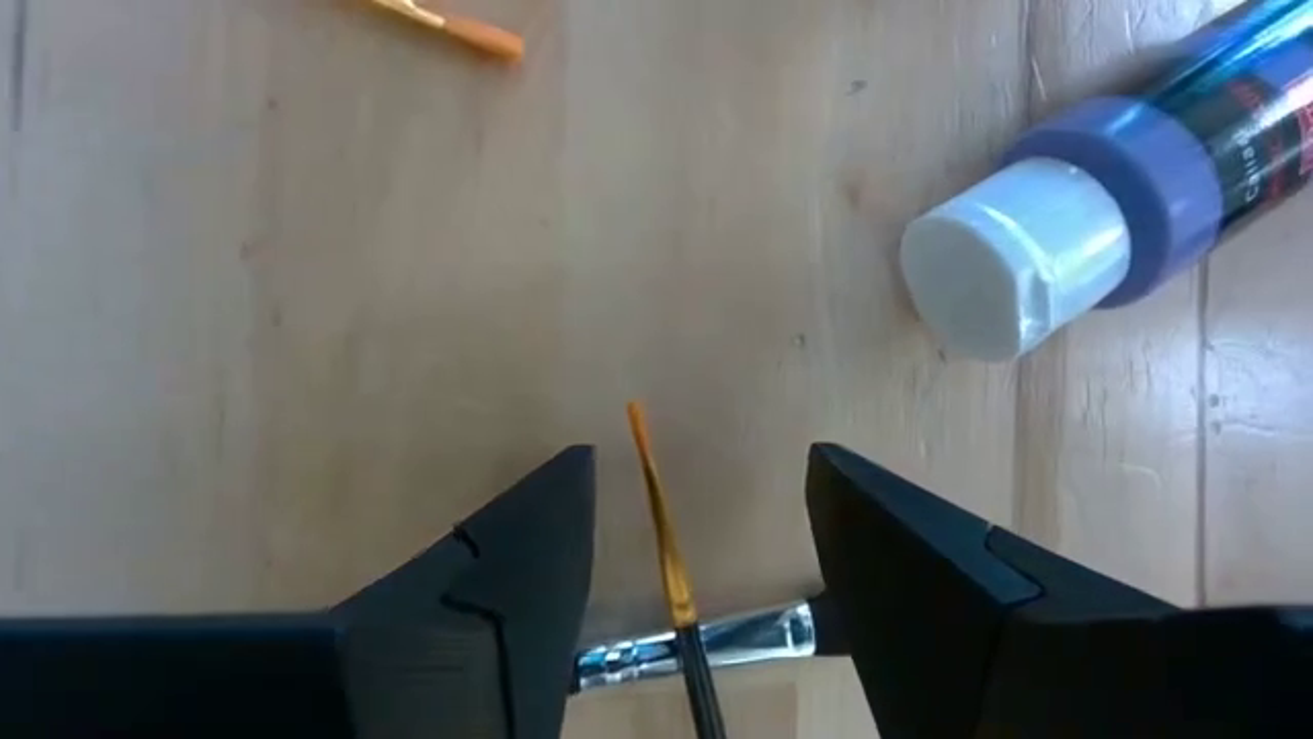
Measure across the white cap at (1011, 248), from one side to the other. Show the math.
Real size: about 2.5 cm
Opposite edges: (975, 185), (1057, 327)
Apparent size = sqrt((1057 - 975)^2 + (327 - 185)^2) = 164 px
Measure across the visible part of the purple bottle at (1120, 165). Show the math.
Real size: about 3.0 cm
Opposite edges: (1084, 103), (1181, 270)
Apparent size = sqrt((1181 - 1084)^2 + (270 - 103)^2) = 193 px
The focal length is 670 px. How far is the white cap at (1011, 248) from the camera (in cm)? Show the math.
Depth = focal length * real size / apparent size = 670 * 2.5 / 164 = 10.2 cm
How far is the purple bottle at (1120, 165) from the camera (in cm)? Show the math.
Depth = focal length * real size / apparent size = 670 * 3.0 / 193 = 10.4 cm
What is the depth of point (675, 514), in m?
0.114
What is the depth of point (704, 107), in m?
0.116
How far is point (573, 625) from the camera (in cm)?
8.6
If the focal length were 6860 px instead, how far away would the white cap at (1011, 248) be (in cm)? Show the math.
Depth = focal length * real size / apparent size = 6860 * 2.5 / 164 = 104.6 cm
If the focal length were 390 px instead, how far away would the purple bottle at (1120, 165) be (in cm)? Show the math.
Depth = focal length * real size / apparent size = 390 * 3.0 / 193 = 6.1 cm
